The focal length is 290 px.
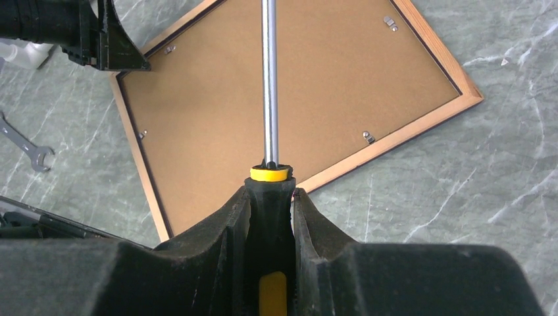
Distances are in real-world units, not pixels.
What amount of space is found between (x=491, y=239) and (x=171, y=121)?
441 millimetres

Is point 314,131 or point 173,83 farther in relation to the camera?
point 173,83

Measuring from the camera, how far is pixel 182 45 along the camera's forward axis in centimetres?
45.3

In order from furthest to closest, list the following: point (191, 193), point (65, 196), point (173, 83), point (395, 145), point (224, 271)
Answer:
point (65, 196) > point (173, 83) > point (191, 193) > point (395, 145) > point (224, 271)

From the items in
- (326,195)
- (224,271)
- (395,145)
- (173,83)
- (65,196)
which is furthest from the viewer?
(65,196)

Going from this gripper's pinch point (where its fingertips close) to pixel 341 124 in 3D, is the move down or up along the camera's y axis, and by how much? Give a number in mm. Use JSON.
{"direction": "up", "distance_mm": 59}

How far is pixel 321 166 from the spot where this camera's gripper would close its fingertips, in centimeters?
21.8

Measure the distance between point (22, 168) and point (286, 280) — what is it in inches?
25.85

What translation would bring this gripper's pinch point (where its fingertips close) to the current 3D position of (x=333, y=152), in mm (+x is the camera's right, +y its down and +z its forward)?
(67, -24, 210)

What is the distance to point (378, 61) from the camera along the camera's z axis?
0.359m

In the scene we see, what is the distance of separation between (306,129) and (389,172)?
116 millimetres

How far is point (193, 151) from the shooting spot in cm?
41.8

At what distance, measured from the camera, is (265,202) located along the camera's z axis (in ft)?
0.378

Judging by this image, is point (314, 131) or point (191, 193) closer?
point (314, 131)

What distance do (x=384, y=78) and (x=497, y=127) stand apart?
0.135m

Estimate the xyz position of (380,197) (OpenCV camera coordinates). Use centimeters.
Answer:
(11.3, 4.8, 33.5)

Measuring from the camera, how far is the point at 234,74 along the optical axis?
0.413 m

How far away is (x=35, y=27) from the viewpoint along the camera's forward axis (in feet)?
1.091

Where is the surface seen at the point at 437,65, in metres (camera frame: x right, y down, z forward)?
(0.180, -0.107, 0.333)

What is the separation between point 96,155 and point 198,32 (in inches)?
10.68

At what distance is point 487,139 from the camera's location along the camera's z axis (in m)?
0.310

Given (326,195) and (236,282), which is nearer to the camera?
(236,282)

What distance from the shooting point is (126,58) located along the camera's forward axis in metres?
0.416

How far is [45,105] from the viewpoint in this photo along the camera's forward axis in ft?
1.784

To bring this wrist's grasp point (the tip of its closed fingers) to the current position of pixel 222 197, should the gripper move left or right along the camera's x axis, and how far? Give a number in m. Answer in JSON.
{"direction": "left", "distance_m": 0.080}

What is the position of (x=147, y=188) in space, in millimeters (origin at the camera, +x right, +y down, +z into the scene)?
(-210, 49, 435)

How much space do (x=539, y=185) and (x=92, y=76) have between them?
0.675 meters
